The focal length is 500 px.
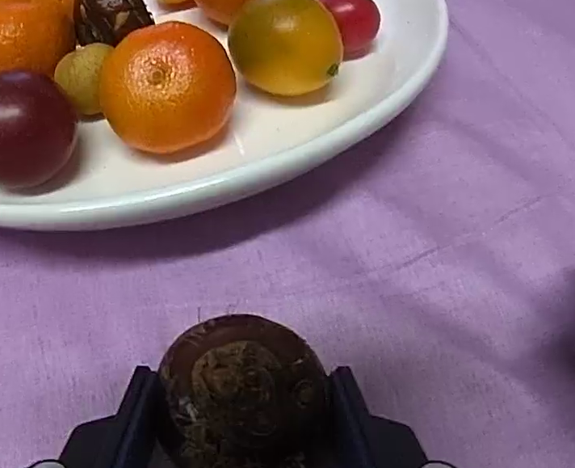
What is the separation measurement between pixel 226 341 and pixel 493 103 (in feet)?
0.51

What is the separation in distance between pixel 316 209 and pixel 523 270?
0.07 metres

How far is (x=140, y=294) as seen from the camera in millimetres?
139

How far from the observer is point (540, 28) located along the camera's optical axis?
0.23 metres

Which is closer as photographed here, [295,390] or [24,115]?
[295,390]

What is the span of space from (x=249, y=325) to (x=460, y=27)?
192 mm

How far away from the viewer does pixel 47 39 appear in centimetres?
16.0

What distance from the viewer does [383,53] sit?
0.616ft

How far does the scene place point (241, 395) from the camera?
98 mm

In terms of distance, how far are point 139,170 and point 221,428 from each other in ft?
0.31

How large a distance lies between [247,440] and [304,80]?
116 millimetres

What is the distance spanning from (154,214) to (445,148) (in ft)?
0.36

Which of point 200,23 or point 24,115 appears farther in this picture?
point 200,23

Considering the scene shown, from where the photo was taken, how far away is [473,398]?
0.408 feet

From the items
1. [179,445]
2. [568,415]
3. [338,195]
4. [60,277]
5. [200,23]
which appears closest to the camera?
[179,445]

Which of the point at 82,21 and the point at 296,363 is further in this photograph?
the point at 82,21

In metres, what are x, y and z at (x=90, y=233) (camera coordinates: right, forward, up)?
(-0.063, 0.150, 0.001)

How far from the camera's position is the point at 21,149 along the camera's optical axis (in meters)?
0.13

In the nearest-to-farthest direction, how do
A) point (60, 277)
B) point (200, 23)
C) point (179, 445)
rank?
point (179, 445)
point (60, 277)
point (200, 23)

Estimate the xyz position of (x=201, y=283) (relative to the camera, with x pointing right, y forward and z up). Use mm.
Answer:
(-25, 142, -14)

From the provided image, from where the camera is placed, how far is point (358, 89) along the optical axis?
178 mm

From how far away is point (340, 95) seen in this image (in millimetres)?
178

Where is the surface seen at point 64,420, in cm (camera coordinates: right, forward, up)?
(-5.9, 11.6, -5.0)
